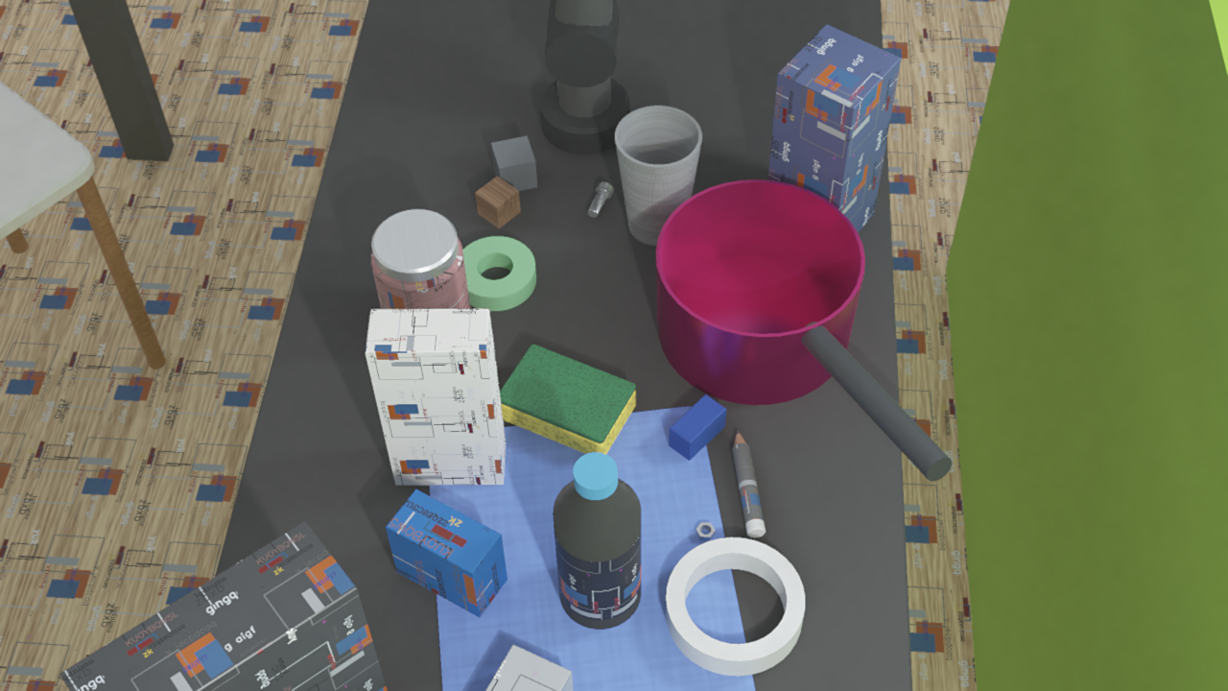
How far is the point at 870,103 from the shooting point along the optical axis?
4.100 feet

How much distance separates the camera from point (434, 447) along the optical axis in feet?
3.901

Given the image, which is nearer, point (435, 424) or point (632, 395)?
point (435, 424)

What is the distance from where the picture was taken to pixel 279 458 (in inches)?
49.31

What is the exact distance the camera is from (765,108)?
149.6 cm

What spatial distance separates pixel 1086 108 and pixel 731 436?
676mm

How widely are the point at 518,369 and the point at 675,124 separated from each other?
0.866 ft

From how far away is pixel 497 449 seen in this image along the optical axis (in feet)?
3.908

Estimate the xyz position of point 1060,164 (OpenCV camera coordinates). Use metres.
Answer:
(0.518, -0.210, 1.785)

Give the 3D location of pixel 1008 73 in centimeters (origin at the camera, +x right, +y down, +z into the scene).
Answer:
(54.6, -37.6, 213.0)

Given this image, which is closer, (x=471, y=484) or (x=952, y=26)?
(x=471, y=484)

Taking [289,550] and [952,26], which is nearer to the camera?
[289,550]

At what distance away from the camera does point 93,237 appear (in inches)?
105.14

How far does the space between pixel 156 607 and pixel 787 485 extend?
130.5 cm

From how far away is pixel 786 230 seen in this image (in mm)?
1342

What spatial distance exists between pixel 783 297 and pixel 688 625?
1.122 ft

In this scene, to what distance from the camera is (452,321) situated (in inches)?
43.69
